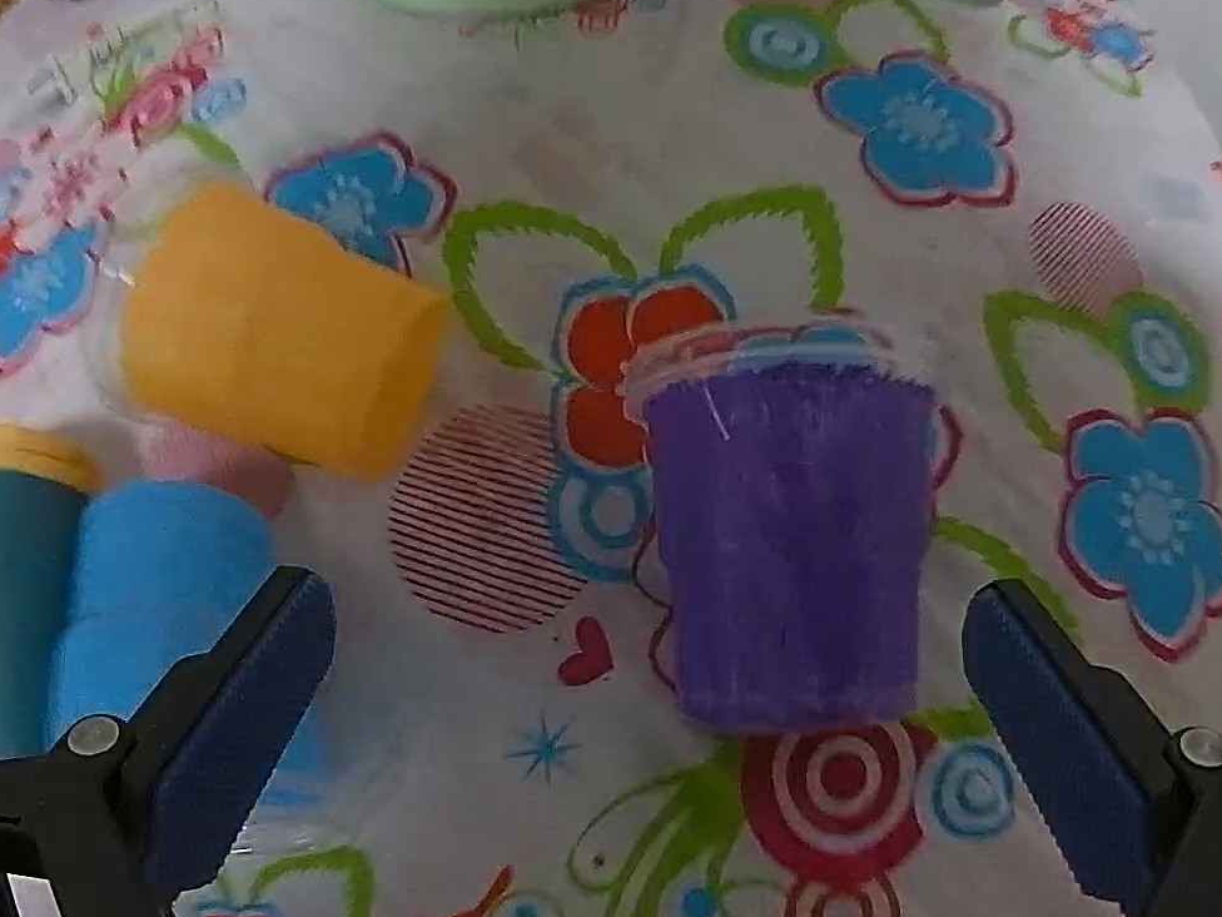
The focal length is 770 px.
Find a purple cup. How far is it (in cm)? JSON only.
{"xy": [786, 439], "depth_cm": 14.6}
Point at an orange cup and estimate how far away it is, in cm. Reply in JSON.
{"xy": [258, 331], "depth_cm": 16.5}
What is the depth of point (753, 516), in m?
0.15
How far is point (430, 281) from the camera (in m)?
0.24
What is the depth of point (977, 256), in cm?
25.2
